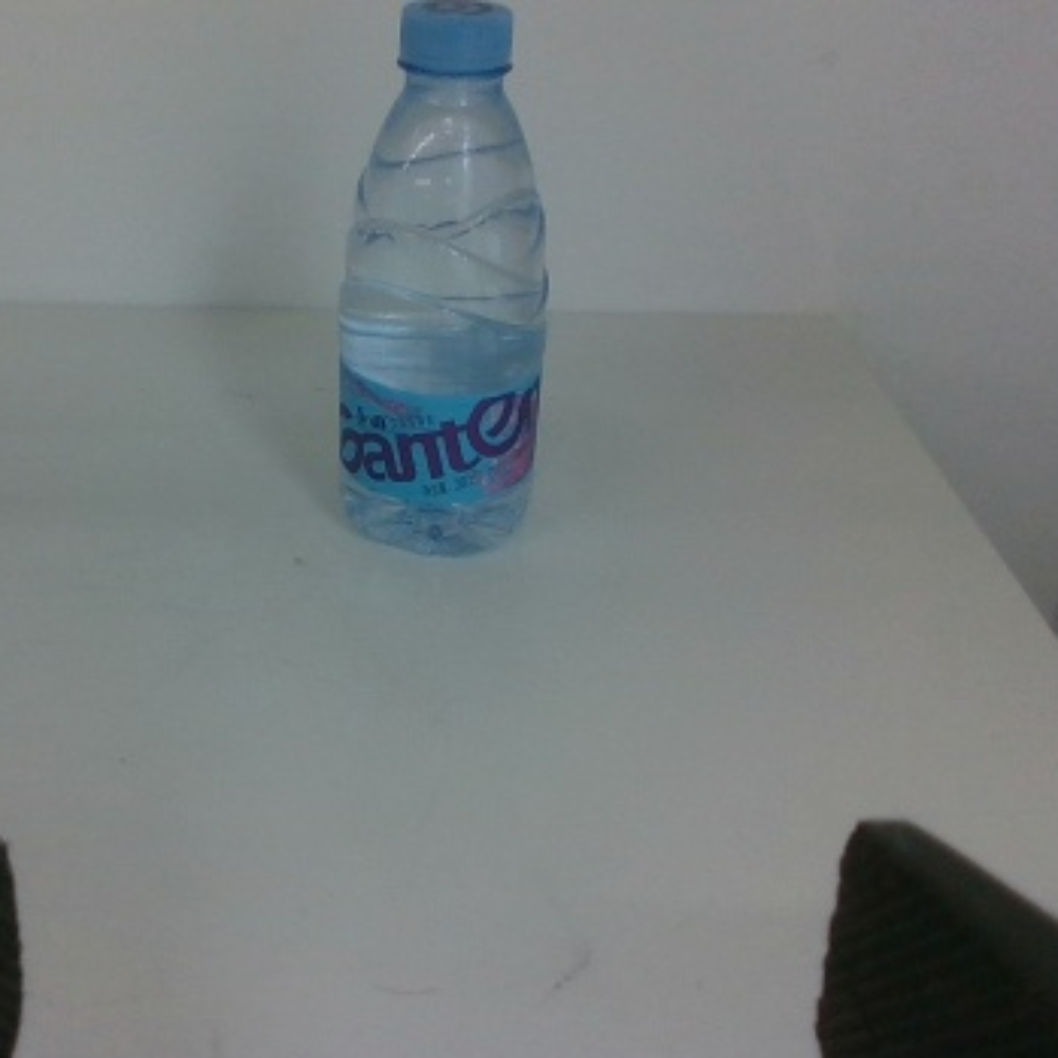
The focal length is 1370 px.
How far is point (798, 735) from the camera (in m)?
0.38
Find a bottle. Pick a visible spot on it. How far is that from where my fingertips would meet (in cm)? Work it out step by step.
Where the fingertips would meet: at (434, 909), depth: about 11.9 cm
Bottle: at (441, 301), depth: about 41.0 cm
Ahead = object depth - fingertip depth = 41.0 - 11.9 = 29.1 cm
Right of the fingertips: about 1.8 cm
Down from the fingertips: about -10.4 cm
Total distance = sqrt(ahead^2 + right^2 + down^2) = sqrt(29.1^2 + 1.8^2 + (-10.4)^2) = 31.0 cm
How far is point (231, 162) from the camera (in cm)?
61.3
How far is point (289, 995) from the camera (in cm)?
30.0
